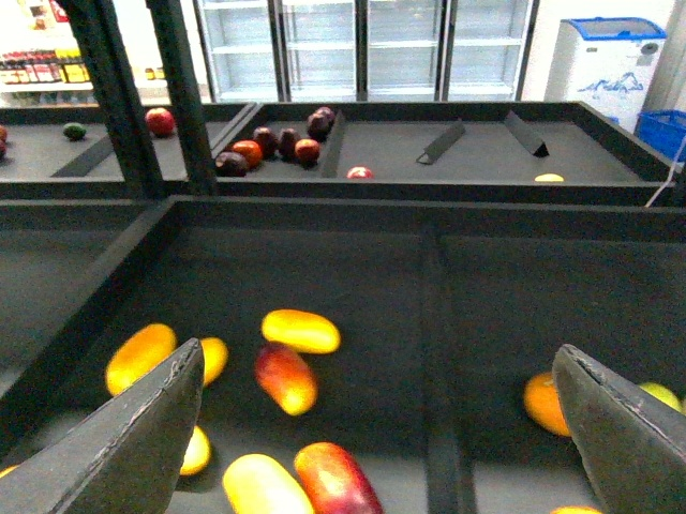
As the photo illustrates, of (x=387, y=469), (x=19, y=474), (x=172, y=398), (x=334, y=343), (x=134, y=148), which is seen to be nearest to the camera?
(x=19, y=474)

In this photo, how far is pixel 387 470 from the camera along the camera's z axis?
1.585ft

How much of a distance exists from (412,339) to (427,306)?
66mm

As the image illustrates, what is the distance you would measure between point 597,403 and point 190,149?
0.965m

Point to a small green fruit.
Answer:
[72,131]

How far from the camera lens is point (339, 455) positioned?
456 mm

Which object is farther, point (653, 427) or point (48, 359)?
point (48, 359)

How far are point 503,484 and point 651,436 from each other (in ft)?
1.504

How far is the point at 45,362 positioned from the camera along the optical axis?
1.897 feet

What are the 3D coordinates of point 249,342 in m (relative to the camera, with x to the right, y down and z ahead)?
(-0.146, 0.125, 0.664)

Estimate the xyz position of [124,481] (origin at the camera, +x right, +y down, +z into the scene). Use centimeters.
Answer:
(-3.6, 3.6, 7.0)

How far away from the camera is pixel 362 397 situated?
569 mm

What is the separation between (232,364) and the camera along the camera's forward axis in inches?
24.49

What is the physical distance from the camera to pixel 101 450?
0.065m

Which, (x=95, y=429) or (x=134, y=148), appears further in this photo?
(x=134, y=148)

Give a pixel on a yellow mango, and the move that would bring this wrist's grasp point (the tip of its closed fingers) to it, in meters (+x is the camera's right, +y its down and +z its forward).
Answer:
(300,330), offset (-0.070, 0.078, 0.529)

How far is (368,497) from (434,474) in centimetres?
9.0

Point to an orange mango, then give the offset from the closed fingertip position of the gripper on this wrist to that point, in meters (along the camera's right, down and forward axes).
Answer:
[139,357], offset (-0.287, 0.108, 0.482)

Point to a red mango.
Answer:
(285, 376)

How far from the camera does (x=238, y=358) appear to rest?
2.083ft

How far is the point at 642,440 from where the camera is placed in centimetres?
7.5
